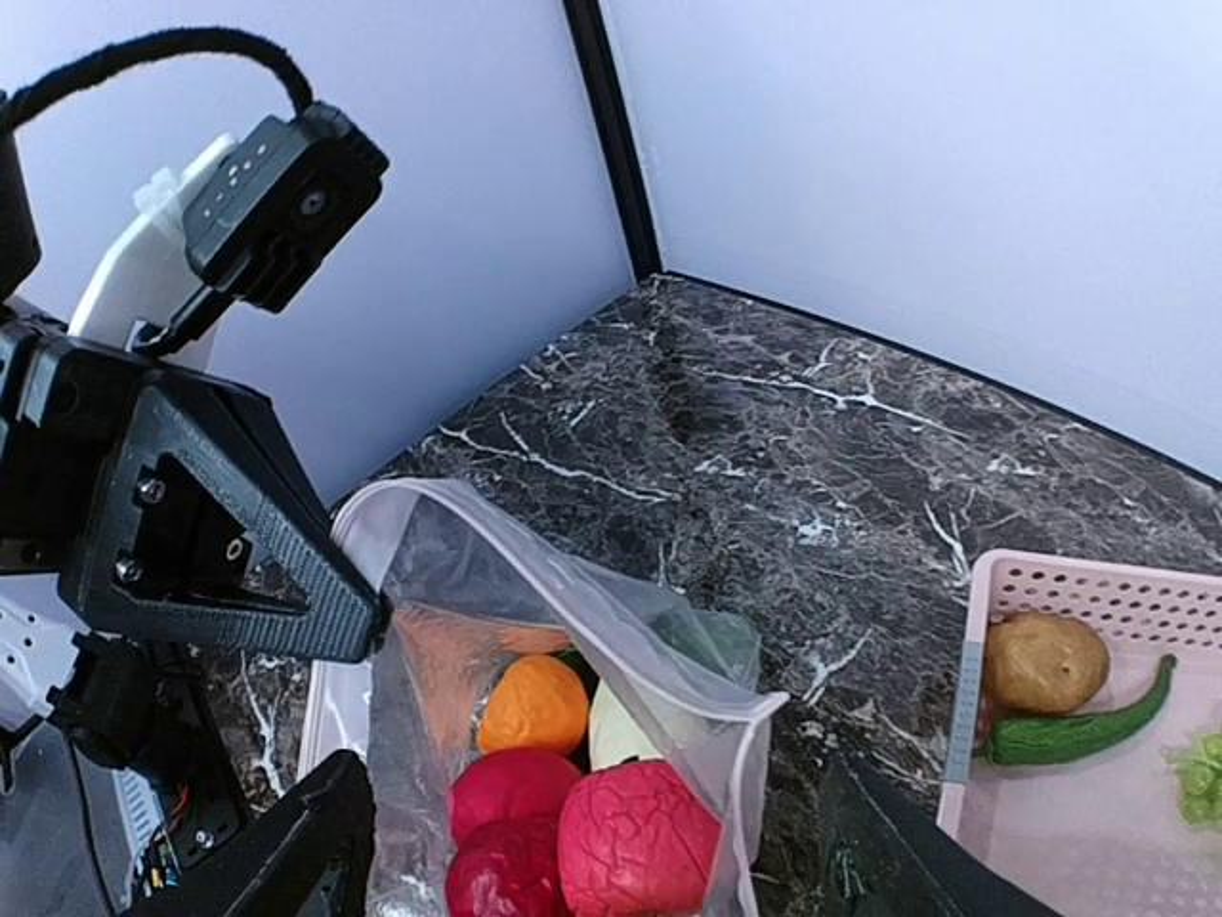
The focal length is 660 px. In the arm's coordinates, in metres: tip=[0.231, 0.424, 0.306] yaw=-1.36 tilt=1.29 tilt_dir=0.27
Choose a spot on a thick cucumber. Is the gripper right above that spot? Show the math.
Thick cucumber: pixel (1020, 740)
Spot straight below the gripper: (686, 905)
Offset right in the picture ≈ 0.185 m
Offset up in the picture ≈ 0.075 m
Picture right, in the arm's axes = (cos(yaw), sin(yaw)) = (cos(-1.36), sin(-1.36)) = (0.209, -0.978)
Picture up, in the arm's axes = (-sin(yaw), cos(yaw)) = (0.978, 0.209)
Move = offset right · picture right + offset up · picture up = 0.185 · (0.209, -0.978) + 0.075 · (0.978, 0.209) = (0.112, -0.165) m
Target = tip + move = (0.231, 0.424) + (0.112, -0.165) = (0.343, 0.259) m
Distance to move = √(0.112² + (-0.165)²) = 0.199 m
Lined up (within 0.02 m)? 0.199 ≥ 0.02, so no
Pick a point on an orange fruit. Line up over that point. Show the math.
Orange fruit: pixel (537, 707)
Spot straight below the gripper: (686, 905)
Offset right in the picture ≈ -0.086 m
Offset up in the picture ≈ 0.132 m
Picture right, in the arm's axes = (cos(yaw), sin(yaw)) = (cos(-1.36), sin(-1.36)) = (0.209, -0.978)
Picture up, in the arm's axes = (-sin(yaw), cos(yaw)) = (0.978, 0.209)
Move = offset right · picture right + offset up · picture up = -0.086 · (0.209, -0.978) + 0.132 · (0.978, 0.209) = (0.111, 0.112) m
Target = tip + move = (0.231, 0.424) + (0.111, 0.112) = (0.342, 0.536) m
Distance to move = √(0.111² + 0.112²) = 0.158 m
Lined up before moving (within 0.02 m)? 0.158 ≥ 0.02, so no
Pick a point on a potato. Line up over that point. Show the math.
Potato: pixel (1045, 660)
Spot straight below the gripper: (686, 905)
Offset right in the picture ≈ 0.205 m
Offset up in the picture ≈ 0.109 m
Picture right, in the arm's axes = (cos(yaw), sin(yaw)) = (cos(-1.36), sin(-1.36)) = (0.209, -0.978)
Picture up, in the arm's axes = (-sin(yaw), cos(yaw)) = (0.978, 0.209)
Move = offset right · picture right + offset up · picture up = 0.205 · (0.209, -0.978) + 0.109 · (0.978, 0.209) = (0.149, -0.178) m
Target = tip + move = (0.231, 0.424) + (0.149, -0.178) = (0.380, 0.246) m
Distance to move = √(0.149² + (-0.178)²) = 0.232 m
Lined up before moving (within 0.02 m)? 0.232 ≥ 0.02, so no
